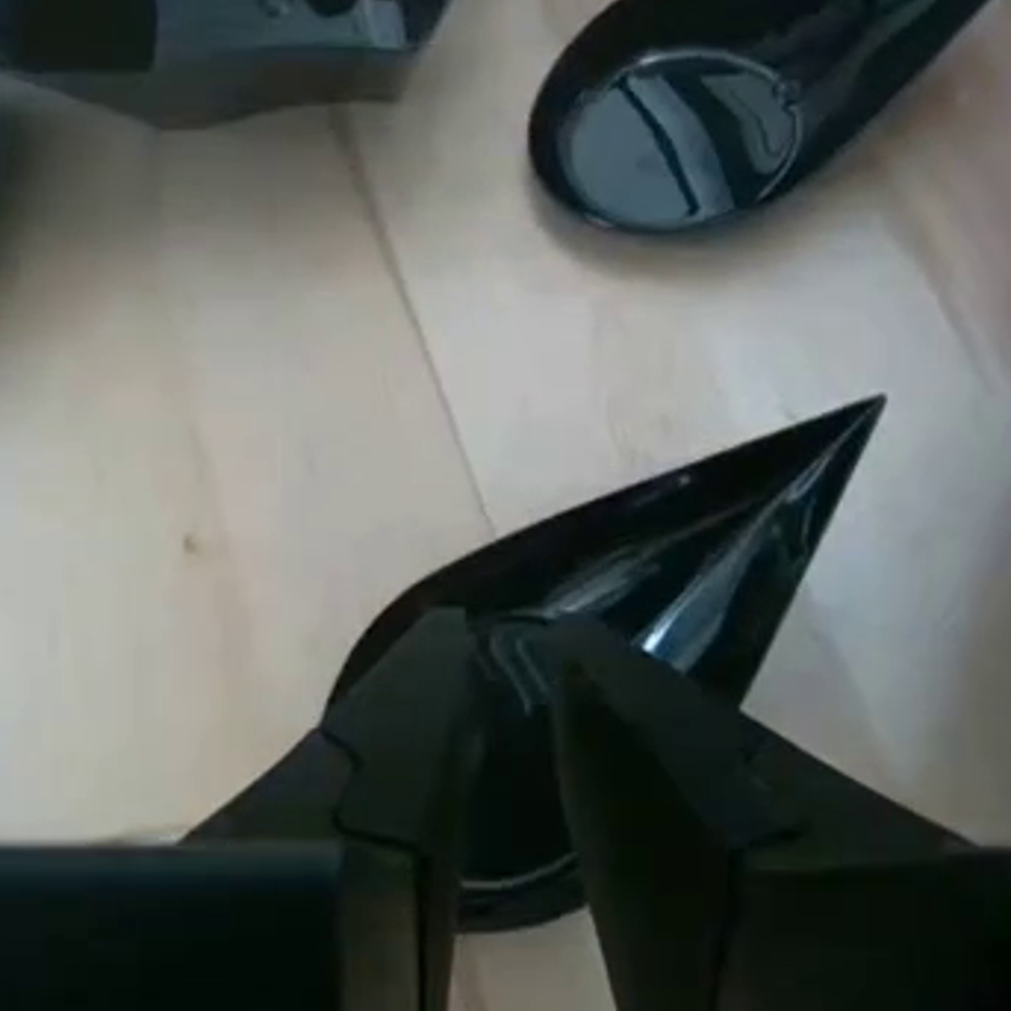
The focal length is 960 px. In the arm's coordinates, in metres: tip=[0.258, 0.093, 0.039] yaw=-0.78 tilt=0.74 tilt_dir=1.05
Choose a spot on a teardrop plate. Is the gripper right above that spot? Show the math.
Teardrop plate: at (641, 585)
Going straight down, the gripper lands at: (548, 696)
Error right in the picture ≈ 0.014 m
Error up in the picture ≈ 0.013 m
Picture right, in the arm's axes = (cos(yaw), sin(yaw)) = (cos(-0.78), sin(-0.78)) = (0.711, -0.703)
Picture up, in the arm's axes = (-sin(yaw), cos(yaw)) = (0.703, 0.711)
Move = error right · picture right + error up · picture up = 0.014 · (0.711, -0.703) + 0.013 · (0.703, 0.711) = (0.019, -0.001) m
Target = tip + move = (0.258, 0.093) + (0.019, -0.001) = (0.277, 0.092) m
Distance to move = √(0.019² + (-0.001)²) = 0.019 m
Lined up (within 0.02 m)? 0.019 < 0.02, so yes
